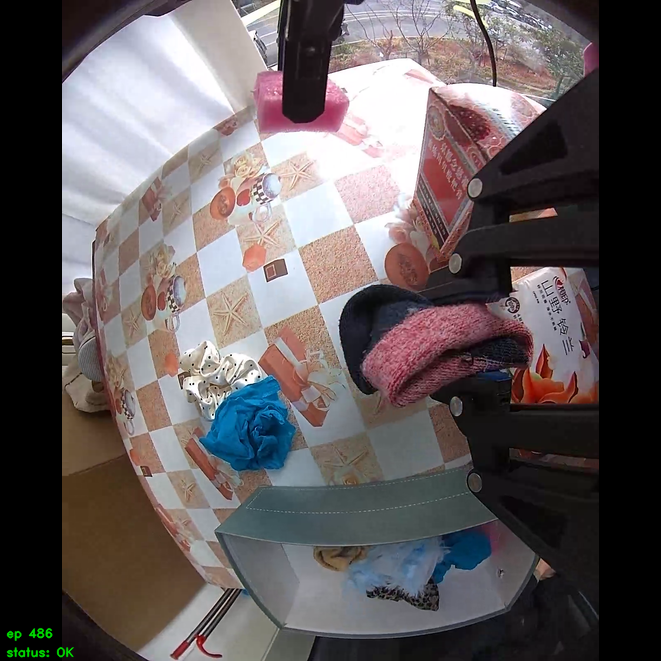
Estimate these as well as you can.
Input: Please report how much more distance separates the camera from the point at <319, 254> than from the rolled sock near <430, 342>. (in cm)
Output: 18.3 centimeters.
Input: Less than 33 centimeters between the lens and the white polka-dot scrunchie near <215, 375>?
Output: Yes.
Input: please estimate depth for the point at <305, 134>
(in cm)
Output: 25.8 centimeters.
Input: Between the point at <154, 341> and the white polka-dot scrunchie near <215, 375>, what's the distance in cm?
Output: 15.0 centimeters.
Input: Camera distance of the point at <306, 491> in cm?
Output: 23.1 centimeters.
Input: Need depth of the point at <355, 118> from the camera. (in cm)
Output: 24.8 centimeters.
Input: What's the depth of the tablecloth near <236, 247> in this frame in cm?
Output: 26.4 centimeters.
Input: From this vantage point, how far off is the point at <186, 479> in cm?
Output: 26.9 centimeters.
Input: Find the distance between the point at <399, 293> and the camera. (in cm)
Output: 9.2 centimeters.
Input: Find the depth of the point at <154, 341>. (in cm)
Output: 28.1 centimeters.
